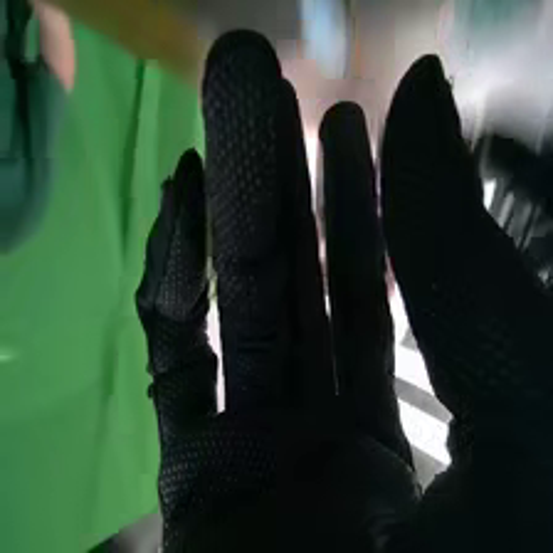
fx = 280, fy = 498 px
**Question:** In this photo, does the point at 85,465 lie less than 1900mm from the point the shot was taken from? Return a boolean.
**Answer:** True

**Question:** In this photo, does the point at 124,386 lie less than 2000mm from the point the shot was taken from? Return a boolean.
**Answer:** True

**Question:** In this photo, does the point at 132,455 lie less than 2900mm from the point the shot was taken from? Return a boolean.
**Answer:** True

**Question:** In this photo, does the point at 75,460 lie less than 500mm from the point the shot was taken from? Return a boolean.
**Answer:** False

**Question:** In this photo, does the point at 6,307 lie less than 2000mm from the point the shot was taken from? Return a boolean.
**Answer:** True

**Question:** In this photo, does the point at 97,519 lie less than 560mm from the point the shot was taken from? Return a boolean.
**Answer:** False

